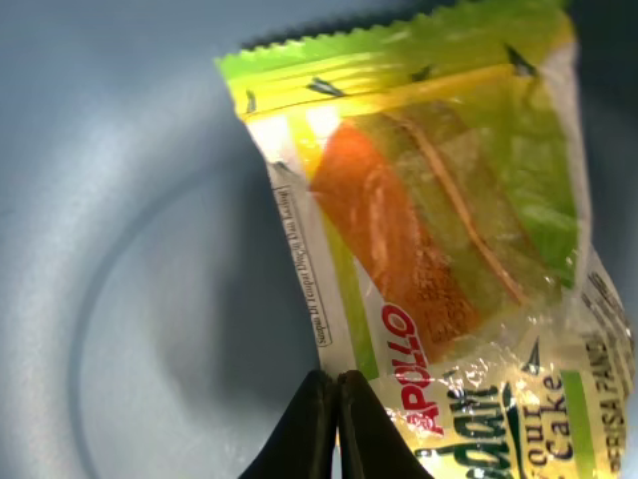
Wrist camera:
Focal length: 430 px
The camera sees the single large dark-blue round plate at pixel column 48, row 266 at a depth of 9.3 cm.
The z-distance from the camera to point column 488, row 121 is 8.8 cm.
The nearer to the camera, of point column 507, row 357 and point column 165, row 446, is point column 507, row 357.
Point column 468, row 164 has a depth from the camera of 8.7 cm.
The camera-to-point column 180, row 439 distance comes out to 10.2 cm.
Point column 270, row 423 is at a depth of 10.2 cm.
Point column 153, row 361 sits 9.9 cm from the camera.
